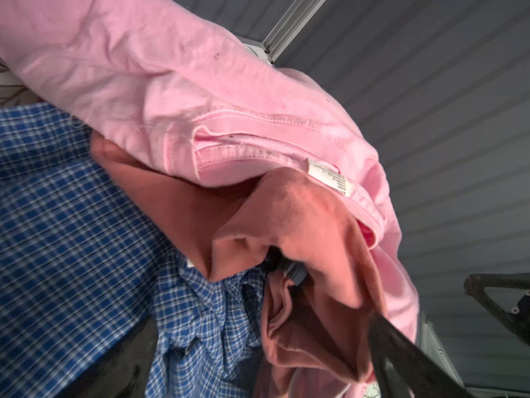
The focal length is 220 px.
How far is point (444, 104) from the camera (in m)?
0.44
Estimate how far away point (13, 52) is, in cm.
15.1
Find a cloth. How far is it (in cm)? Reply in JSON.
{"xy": [280, 210], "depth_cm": 9.5}
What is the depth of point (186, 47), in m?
0.17
